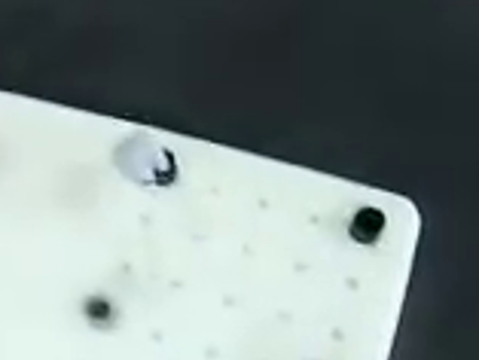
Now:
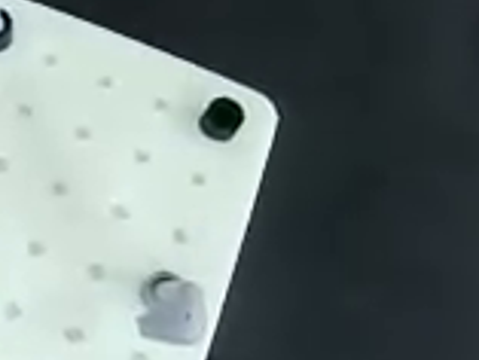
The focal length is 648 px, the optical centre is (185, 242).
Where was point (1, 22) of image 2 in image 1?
[167, 162]
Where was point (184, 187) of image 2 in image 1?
[338, 290]
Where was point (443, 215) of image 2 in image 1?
out of view
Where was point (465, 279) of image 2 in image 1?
out of view
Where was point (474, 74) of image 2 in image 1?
out of view
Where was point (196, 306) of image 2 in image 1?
out of view
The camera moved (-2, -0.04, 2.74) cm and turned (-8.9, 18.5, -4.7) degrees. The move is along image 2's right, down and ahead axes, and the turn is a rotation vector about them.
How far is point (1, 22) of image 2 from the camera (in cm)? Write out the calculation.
Match in image 1: (167, 162)
Lens distortion: too large to triangulate
Depth by eye: about 19.1 cm
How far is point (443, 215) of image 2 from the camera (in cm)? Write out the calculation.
Match in image 1: out of view, so can't triangulate
Depth by eye: about 23.9 cm
